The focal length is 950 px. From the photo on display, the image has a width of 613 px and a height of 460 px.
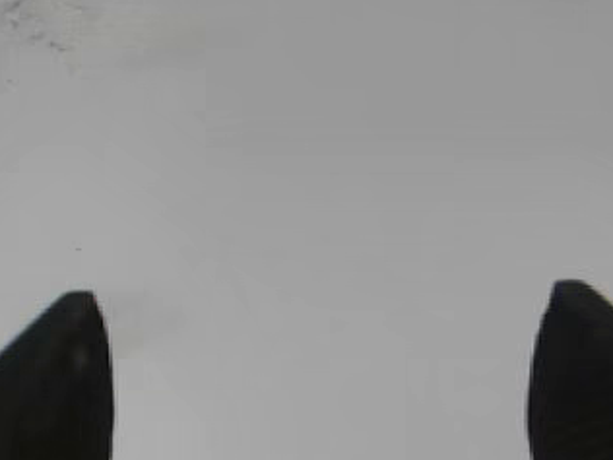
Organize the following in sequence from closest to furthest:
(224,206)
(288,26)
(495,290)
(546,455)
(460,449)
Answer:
(546,455) → (460,449) → (495,290) → (224,206) → (288,26)

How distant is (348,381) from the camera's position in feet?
1.19

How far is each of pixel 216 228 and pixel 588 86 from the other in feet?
0.60

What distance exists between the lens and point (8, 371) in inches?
3.79

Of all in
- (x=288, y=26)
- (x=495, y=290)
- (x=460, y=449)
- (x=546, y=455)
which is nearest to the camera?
(x=546, y=455)

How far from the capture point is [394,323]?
37.4 centimetres

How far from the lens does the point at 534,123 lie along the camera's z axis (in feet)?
1.39

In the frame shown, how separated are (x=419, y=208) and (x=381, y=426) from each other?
9.7cm

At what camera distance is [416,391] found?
1.178 ft

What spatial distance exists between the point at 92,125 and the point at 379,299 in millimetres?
158

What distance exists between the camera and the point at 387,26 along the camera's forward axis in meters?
0.46

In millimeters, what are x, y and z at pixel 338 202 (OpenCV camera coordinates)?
(14, -12, 407)

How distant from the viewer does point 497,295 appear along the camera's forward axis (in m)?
0.38

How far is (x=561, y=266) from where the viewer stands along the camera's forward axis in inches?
15.14

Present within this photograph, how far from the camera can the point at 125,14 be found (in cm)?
47.5

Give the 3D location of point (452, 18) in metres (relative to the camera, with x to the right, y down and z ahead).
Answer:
(0.072, -0.104, 0.462)

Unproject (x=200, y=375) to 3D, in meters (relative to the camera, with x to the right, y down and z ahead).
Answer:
(-0.040, 0.055, 0.367)

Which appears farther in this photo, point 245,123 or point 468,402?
point 245,123

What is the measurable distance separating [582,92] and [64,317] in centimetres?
36.7

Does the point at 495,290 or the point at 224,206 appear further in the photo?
the point at 224,206

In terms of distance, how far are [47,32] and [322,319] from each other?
21.1 centimetres

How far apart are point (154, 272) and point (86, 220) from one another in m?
0.04

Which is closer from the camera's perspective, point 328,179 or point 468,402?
point 468,402
